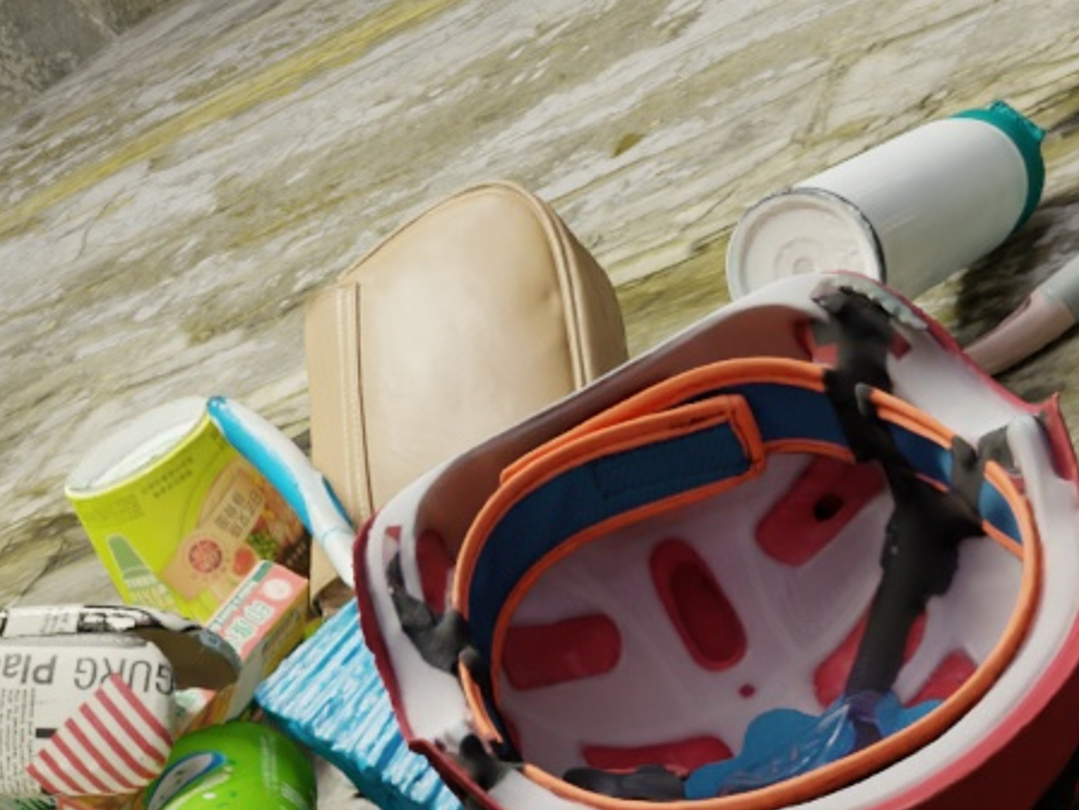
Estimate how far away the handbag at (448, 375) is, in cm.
95.4
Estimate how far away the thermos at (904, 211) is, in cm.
95.0
